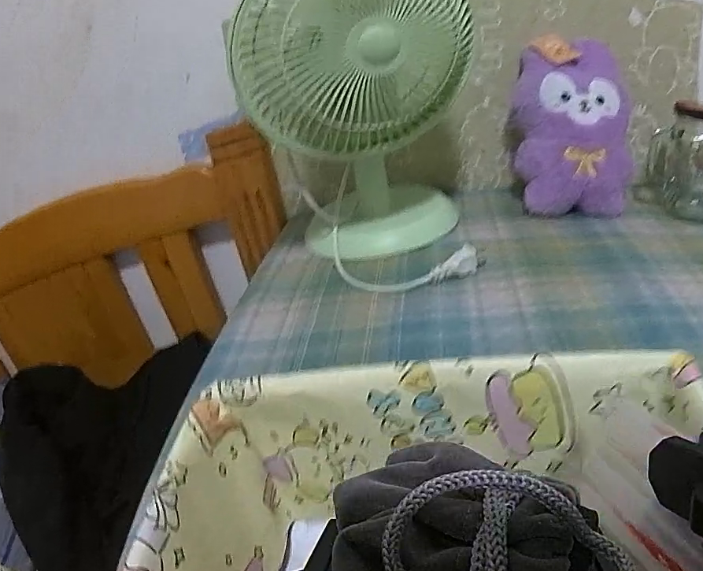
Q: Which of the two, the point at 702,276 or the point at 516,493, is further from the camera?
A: The point at 702,276
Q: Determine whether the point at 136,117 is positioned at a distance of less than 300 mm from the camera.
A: No
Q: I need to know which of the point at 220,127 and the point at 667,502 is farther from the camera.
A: The point at 220,127
